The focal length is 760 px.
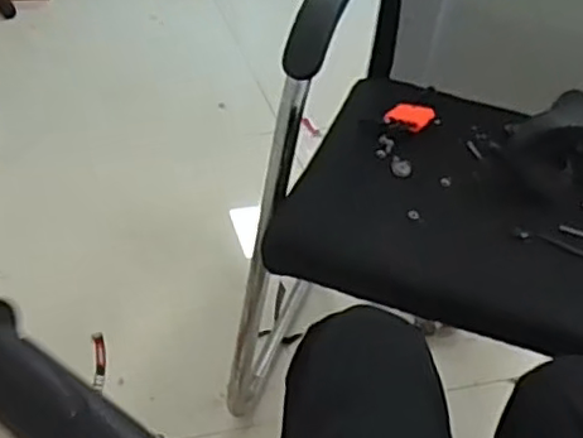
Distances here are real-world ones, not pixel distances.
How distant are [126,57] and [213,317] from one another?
3.017ft

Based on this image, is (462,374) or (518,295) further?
(462,374)

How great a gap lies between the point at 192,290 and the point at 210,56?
0.80 meters

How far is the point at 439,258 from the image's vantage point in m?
0.83

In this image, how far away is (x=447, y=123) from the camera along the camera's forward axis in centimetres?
104.4

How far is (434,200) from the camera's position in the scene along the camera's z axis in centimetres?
90.3

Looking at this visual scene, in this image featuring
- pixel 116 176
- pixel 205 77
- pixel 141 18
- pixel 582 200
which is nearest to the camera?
pixel 582 200

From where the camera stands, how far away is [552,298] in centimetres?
81.2

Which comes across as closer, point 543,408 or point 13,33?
point 543,408

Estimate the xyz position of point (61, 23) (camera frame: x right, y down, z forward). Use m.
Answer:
(-0.633, -0.537, 2.076)

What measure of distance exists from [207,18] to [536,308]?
1.59 meters

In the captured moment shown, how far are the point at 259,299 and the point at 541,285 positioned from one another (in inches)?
14.11

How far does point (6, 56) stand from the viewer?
192.2 centimetres

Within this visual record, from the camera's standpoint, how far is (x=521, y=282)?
82.5cm

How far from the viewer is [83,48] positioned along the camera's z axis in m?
1.99

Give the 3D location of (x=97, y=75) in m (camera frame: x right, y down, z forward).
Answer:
(-0.493, -0.366, 1.923)

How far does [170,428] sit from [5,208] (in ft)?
2.31

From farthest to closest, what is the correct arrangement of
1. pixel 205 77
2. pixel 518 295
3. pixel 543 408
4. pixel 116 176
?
pixel 205 77 > pixel 116 176 > pixel 518 295 > pixel 543 408

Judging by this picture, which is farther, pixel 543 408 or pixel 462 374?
pixel 462 374

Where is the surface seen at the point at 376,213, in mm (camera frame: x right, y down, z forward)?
(95, -5, 860)

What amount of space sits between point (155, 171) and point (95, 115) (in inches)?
8.52

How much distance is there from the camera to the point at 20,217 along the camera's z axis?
63.20 inches

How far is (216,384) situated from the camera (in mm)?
1243
